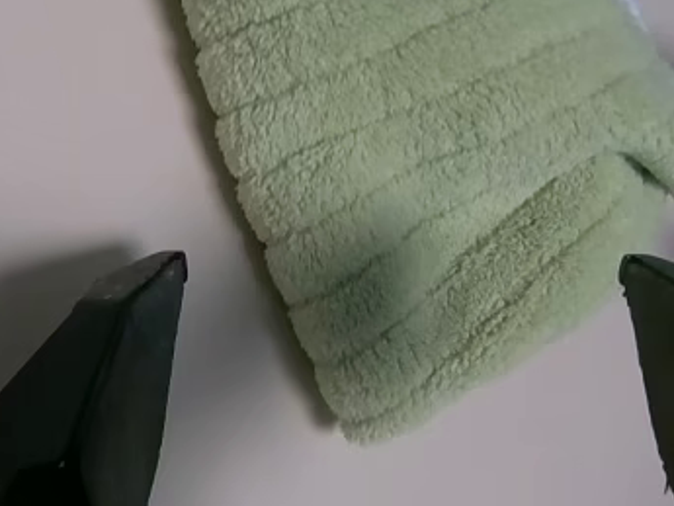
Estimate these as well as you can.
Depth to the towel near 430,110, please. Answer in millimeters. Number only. 155
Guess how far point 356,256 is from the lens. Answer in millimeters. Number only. 149
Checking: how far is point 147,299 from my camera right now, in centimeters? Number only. 10.3
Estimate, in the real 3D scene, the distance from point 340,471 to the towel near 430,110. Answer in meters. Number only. 0.076
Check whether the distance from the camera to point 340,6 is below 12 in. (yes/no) yes
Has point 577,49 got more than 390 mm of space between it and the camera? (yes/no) no
